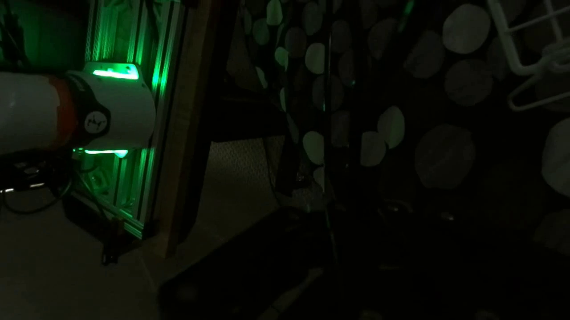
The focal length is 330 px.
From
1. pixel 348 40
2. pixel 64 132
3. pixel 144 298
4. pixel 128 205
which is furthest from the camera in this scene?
pixel 144 298

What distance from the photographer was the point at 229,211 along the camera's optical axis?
155.6 cm

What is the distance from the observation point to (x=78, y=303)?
4.437 feet

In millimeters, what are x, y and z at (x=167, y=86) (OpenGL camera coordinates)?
(-224, 139, -609)

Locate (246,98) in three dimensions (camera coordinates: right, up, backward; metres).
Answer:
(-0.105, 0.163, -0.841)

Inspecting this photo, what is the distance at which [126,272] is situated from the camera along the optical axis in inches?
61.69

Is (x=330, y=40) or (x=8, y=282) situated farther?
(x=8, y=282)

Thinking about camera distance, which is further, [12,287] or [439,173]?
[12,287]

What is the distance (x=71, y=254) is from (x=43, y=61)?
1108 millimetres

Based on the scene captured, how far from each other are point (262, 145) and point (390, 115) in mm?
1000

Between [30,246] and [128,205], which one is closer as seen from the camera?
[128,205]

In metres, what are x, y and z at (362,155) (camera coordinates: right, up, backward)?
(0.111, 0.009, -0.485)

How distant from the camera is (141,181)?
66.6 centimetres

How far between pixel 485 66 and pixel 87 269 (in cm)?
164.8

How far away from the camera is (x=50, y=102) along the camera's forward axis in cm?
47.7

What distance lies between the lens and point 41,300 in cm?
126.9

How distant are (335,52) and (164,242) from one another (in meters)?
0.531

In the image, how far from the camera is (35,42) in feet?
1.983

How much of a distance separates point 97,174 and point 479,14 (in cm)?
74.9

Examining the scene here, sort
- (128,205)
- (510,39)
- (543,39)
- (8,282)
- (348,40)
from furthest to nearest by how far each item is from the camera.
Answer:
(8,282), (128,205), (348,40), (543,39), (510,39)

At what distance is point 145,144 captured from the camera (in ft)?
2.103

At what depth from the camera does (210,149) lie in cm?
154.8

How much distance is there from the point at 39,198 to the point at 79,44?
1033 millimetres
